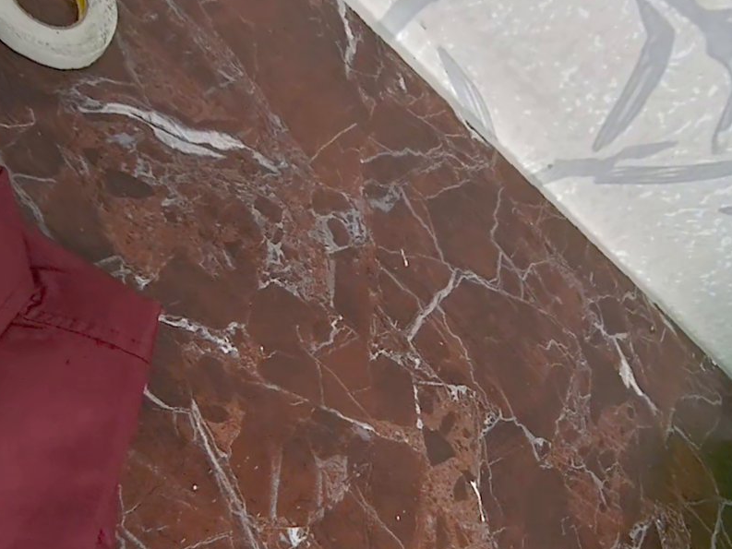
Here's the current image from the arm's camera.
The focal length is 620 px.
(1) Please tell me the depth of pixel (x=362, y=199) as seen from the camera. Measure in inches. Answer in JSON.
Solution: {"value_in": 17.7}
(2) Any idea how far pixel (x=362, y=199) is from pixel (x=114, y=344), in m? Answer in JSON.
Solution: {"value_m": 0.226}
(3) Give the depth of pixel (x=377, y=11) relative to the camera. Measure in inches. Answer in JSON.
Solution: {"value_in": 21.4}
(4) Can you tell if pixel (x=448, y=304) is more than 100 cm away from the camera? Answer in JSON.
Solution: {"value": false}
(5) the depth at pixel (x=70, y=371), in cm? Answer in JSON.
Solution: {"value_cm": 25.5}
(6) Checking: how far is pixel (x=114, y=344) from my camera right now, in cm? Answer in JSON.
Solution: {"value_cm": 26.7}
